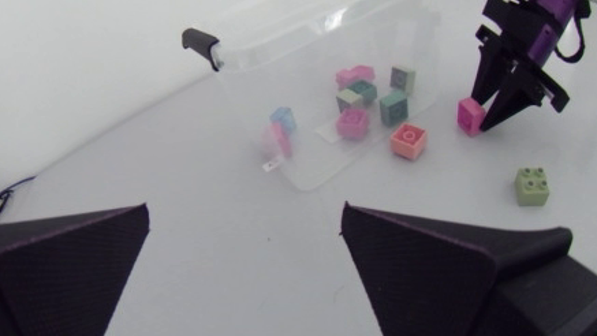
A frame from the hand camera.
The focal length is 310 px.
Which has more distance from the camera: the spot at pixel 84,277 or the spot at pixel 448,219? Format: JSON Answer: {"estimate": "spot at pixel 448,219"}
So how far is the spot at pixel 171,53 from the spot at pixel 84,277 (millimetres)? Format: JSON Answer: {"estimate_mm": 637}
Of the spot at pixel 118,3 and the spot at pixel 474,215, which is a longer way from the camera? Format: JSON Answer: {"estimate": "spot at pixel 118,3"}
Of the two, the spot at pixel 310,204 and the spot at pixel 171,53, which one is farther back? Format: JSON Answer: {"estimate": "spot at pixel 171,53"}
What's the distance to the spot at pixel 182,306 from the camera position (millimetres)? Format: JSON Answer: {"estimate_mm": 260}
